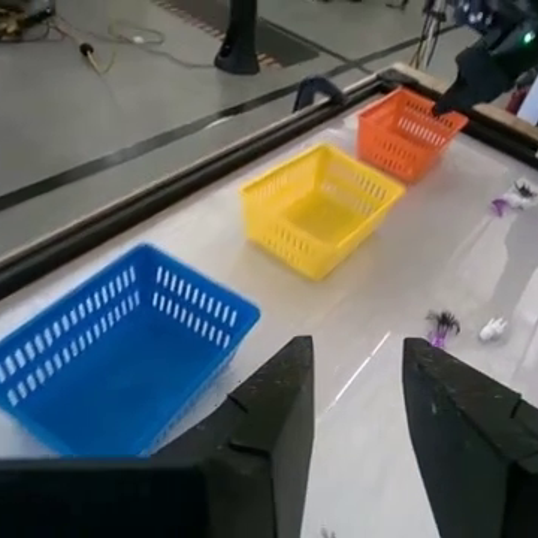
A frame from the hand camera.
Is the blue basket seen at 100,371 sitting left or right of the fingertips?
Confirmed: left.
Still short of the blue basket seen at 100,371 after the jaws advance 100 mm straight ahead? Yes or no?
Yes.
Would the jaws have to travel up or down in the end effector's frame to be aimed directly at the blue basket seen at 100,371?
Move the gripper down.
